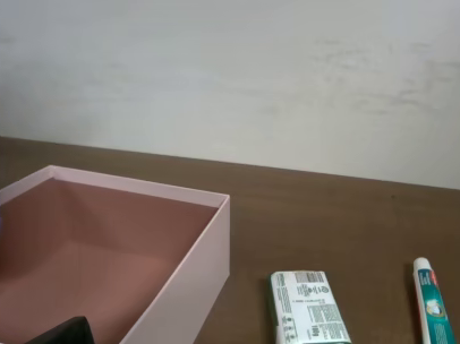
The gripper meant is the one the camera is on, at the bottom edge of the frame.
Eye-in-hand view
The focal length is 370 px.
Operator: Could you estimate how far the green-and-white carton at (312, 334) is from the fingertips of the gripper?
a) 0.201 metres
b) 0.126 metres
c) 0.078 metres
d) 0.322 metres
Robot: a
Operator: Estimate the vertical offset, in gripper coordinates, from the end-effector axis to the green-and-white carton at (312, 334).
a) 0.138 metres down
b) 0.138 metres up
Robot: a
